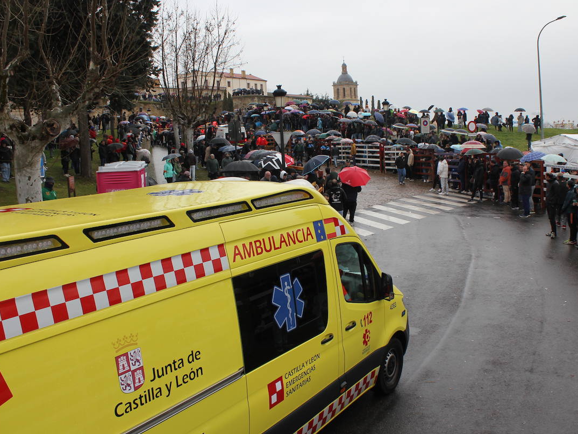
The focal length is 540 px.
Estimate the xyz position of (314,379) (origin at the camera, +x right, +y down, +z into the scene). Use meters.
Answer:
(0.22, 1.43, 4.75)

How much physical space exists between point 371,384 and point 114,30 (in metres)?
16.4

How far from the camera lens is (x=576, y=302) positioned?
31.1 ft

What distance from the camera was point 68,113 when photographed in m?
11.2

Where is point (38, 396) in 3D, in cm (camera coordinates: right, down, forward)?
(-122, 88, 269)

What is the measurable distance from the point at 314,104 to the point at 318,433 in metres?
45.4

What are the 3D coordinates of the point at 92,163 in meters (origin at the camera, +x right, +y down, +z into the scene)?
(-9.52, -2.56, 26.57)

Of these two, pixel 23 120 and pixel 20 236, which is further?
pixel 23 120

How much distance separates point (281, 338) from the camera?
170 inches

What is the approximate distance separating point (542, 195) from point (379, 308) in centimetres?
1534

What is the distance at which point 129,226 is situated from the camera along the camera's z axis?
334cm

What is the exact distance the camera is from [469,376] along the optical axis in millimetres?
6739

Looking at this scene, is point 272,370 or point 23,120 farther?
point 23,120

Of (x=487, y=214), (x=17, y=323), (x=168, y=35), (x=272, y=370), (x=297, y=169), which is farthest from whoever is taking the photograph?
(x=168, y=35)

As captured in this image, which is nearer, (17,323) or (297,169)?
(17,323)

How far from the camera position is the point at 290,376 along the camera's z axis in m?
4.42

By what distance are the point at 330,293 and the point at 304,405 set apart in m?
1.01

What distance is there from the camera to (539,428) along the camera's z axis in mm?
5518

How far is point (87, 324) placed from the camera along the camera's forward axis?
9.63 feet

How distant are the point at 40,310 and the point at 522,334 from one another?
732cm

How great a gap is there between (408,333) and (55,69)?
1193 cm

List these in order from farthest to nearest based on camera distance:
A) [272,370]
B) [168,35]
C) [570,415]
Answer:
[168,35], [570,415], [272,370]

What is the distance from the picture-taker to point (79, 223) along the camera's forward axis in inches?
126
